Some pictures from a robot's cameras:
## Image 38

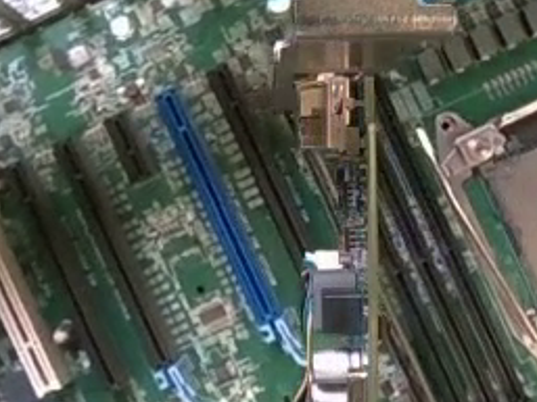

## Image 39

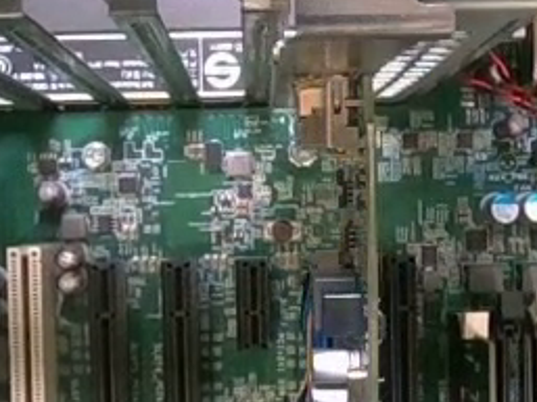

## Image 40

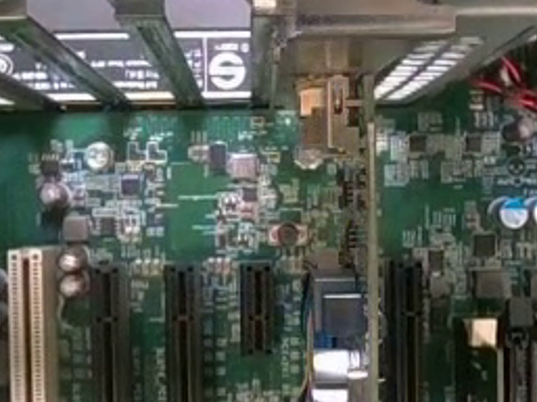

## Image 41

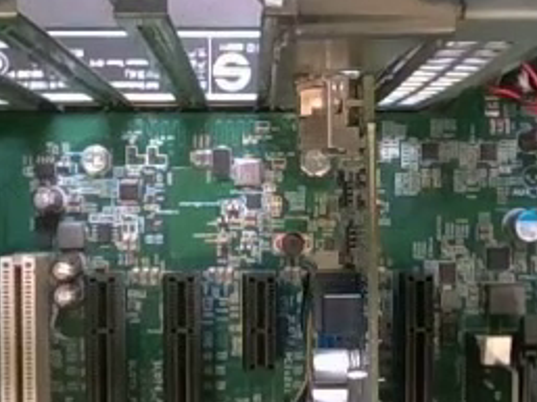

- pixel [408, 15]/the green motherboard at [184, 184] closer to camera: pixel [408, 15]
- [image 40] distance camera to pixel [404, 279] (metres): 0.222
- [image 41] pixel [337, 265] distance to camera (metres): 0.219
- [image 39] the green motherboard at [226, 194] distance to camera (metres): 0.234
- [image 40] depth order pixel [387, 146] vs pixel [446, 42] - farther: pixel [387, 146]
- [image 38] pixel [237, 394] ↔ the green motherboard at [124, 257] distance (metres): 0.065
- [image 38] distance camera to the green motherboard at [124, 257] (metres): 0.293
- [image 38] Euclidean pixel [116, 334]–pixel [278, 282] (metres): 0.063
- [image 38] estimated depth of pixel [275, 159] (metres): 0.298
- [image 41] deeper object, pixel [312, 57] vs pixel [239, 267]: pixel [239, 267]
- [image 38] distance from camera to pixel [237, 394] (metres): 0.299
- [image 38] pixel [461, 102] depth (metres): 0.298
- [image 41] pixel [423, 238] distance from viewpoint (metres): 0.222
